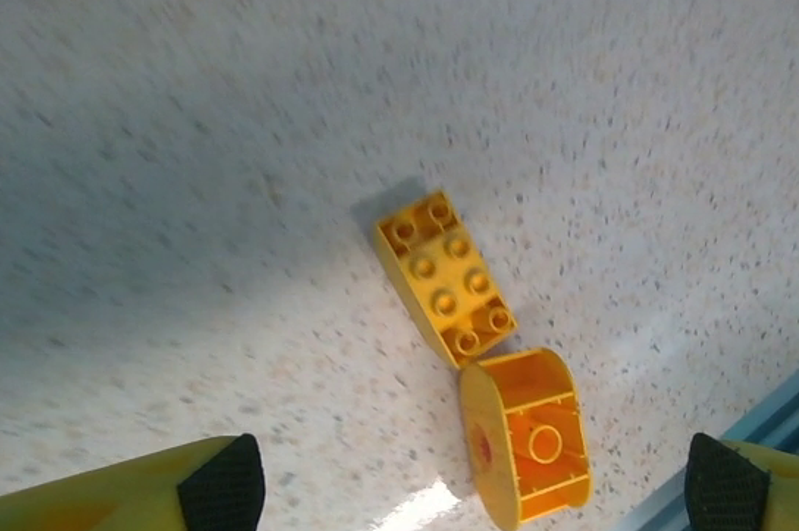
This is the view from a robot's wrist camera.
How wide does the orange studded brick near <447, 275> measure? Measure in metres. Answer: Close to 0.03 m.
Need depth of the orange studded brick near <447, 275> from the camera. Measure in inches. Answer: 9 in.
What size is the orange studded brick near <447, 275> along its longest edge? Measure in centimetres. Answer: 6 cm end to end.
